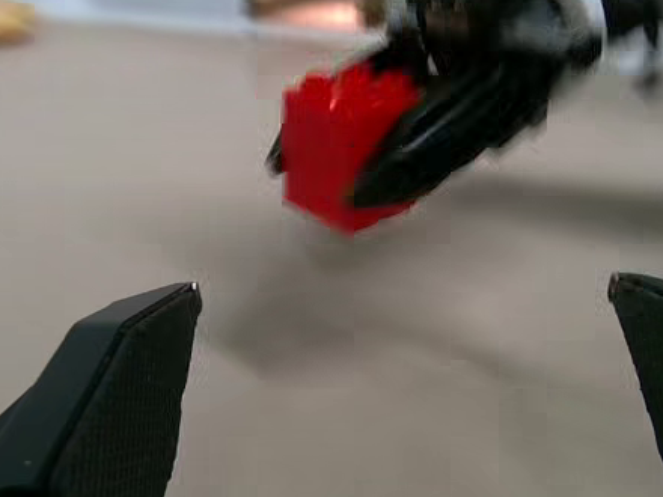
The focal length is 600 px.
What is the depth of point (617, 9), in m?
0.26
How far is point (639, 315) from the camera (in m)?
0.09
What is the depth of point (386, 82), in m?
0.19
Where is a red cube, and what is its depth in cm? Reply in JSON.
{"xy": [339, 116], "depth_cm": 18.3}
